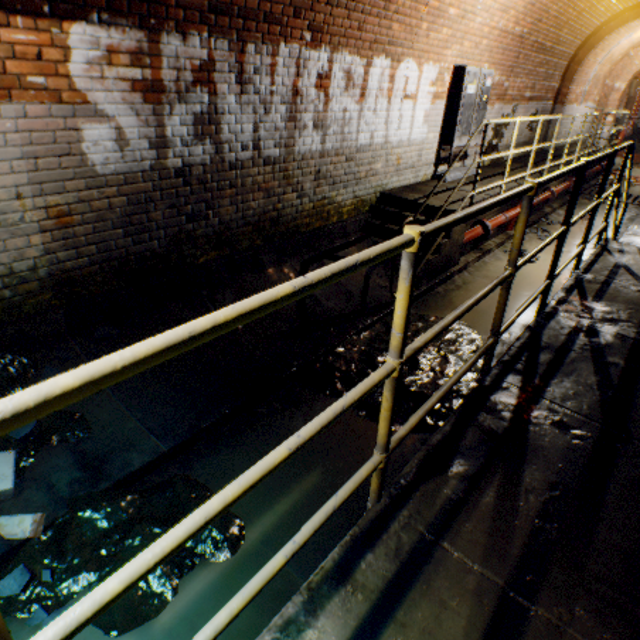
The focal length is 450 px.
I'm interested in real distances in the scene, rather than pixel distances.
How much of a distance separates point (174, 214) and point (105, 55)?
142 centimetres

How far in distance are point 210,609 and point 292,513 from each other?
2.34 feet

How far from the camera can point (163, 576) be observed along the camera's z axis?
2.73 meters

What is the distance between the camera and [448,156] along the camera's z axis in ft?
27.2

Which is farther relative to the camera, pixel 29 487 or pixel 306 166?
pixel 306 166

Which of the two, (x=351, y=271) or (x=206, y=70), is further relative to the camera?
(x=206, y=70)

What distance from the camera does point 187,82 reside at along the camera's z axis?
396 cm

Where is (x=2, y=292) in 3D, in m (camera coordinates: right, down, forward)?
(-2.36, -0.23, 3.61)

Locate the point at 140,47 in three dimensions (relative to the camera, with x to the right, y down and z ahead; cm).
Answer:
(-141, -217, 356)

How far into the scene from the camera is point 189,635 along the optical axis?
8.32ft

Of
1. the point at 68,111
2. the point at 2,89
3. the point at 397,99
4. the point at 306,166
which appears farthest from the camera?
the point at 397,99

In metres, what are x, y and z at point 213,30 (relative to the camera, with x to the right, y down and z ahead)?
(-0.93, -2.57, 3.90)

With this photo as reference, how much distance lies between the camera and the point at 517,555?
6.03ft

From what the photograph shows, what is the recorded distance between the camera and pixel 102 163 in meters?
3.75

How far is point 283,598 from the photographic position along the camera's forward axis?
2690 mm

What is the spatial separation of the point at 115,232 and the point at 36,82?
1.25 m

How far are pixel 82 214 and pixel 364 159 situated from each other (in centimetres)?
390

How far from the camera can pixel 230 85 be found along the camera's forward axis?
4.28 meters

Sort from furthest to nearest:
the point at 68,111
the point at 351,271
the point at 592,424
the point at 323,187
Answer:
the point at 323,187, the point at 68,111, the point at 592,424, the point at 351,271

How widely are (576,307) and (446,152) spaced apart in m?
5.38

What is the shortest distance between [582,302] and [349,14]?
4.04 m

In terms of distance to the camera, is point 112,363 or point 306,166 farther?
point 306,166

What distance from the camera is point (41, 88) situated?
3.23 m
